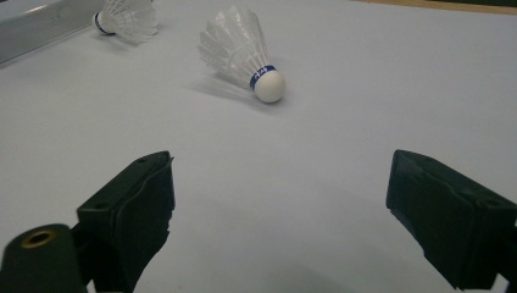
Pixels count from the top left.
### wondering how long the white plastic shuttlecock at [232, 47] is
Report lengths in mm. A rough figure will do. Format: JSON
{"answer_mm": 69}

### To grasp the white plastic shuttlecock at [232, 47], what opening width is needed, in mm? A rough figure will do. Format: JSON
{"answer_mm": 46}

